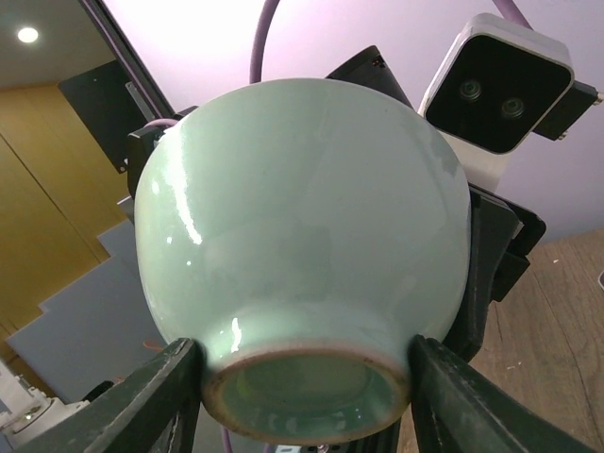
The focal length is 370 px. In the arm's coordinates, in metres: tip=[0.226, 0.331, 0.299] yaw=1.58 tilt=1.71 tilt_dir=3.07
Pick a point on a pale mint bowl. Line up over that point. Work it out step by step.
Pale mint bowl: at (302, 216)
Going straight down, the gripper lands at: (306, 359)
Error right in the picture ≈ 0.017 m
Error up in the picture ≈ -0.001 m
Picture right, in the arm's axes = (cos(yaw), sin(yaw)) = (cos(1.58), sin(1.58)) = (-0.009, 1.000)
Picture up, in the arm's axes = (-sin(yaw), cos(yaw)) = (-1.000, -0.009)
Move = error right × picture right + error up × picture up = 0.017 × (-0.009, 1.000) + (-0.001) × (-1.000, -0.009) = (0.001, 0.017) m
Target = tip + move = (0.226, 0.331) + (0.001, 0.017) = (0.227, 0.348) m
Distance to move = √(0.001² + 0.017²) = 0.017 m
Lined up before the move (within 0.02 m)? 0.017 < 0.02, so yes
